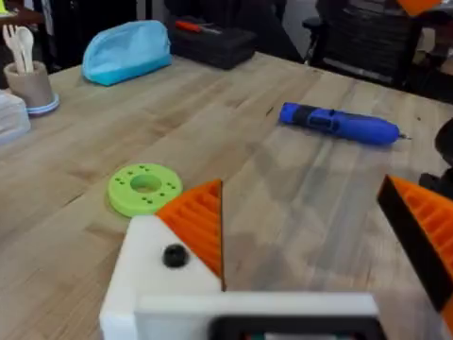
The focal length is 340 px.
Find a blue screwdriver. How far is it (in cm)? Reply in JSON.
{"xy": [338, 123], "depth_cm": 59.3}
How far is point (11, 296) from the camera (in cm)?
30.3
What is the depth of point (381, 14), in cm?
146.6
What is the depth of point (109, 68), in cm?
66.9
